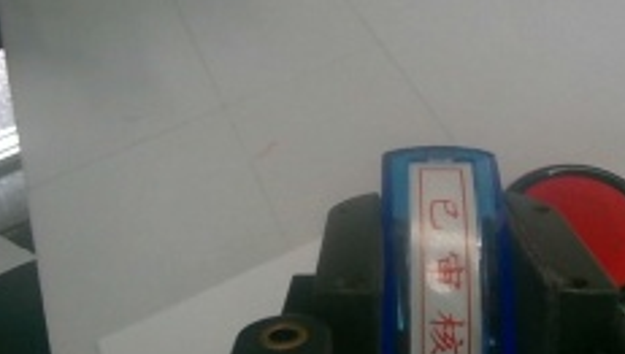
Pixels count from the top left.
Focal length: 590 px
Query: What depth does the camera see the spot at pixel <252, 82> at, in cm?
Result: 33.1 centimetres
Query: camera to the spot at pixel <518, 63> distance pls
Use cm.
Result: 30.2 centimetres
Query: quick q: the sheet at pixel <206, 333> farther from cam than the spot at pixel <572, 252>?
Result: yes
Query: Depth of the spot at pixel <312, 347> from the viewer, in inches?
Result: 2.7 inches
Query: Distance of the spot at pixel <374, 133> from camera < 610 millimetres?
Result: yes
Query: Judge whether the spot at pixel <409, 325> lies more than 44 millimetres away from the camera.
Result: yes
